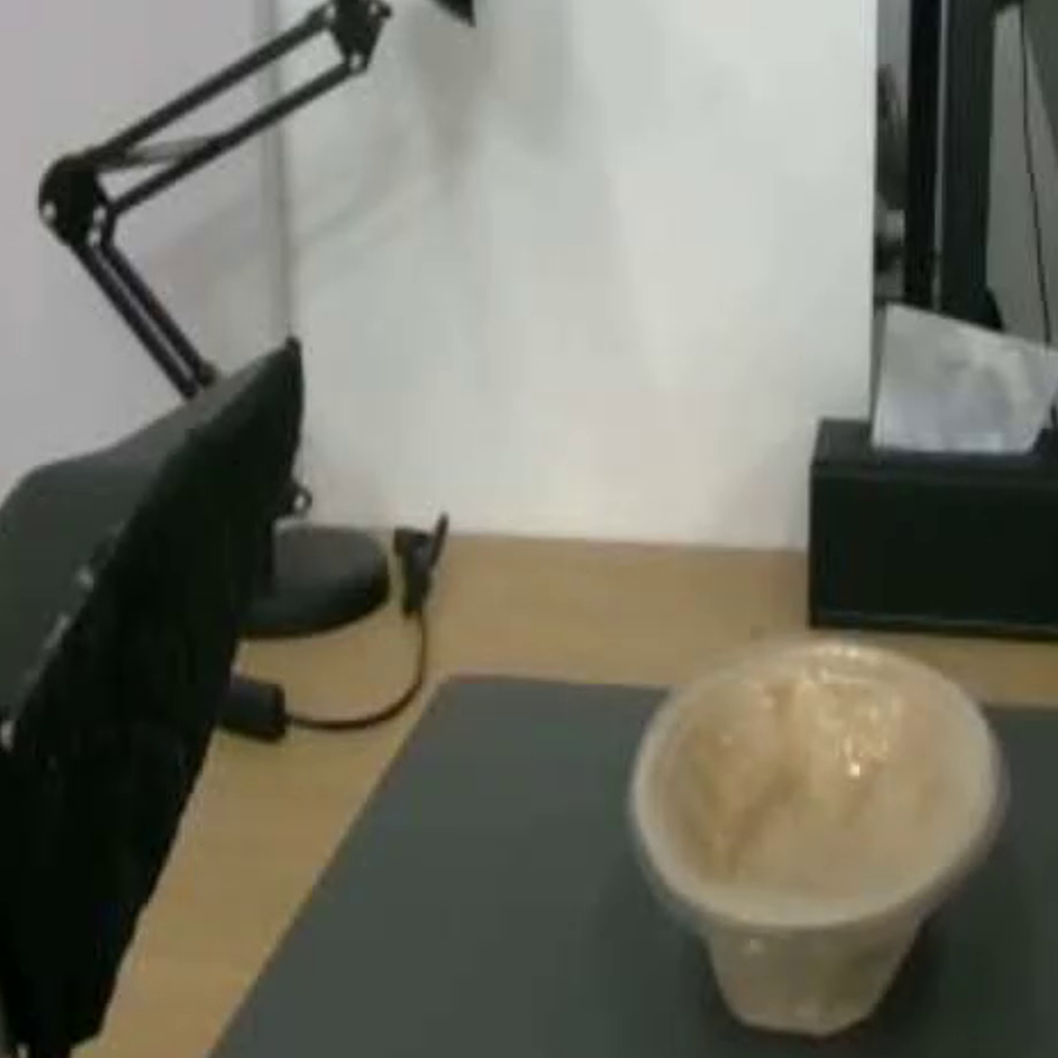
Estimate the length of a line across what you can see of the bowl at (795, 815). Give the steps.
Real size ~ 14.9 cm
Opposite edges: (654, 713), (934, 915)
Size in the image = sqrt((934 - 654)**2 + (915 - 713)**2) = 345 px
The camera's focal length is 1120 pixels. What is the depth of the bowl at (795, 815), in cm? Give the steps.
Distance = focal length * real size / size in the image = 1120 * 14.9 / 345 = 48.4 cm
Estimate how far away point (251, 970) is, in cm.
50.0
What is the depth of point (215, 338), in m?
1.005
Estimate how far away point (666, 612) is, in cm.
84.0
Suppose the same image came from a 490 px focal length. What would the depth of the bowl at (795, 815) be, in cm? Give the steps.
Distance = focal length * real size / size in the image = 490 * 14.9 / 345 = 21.2 cm
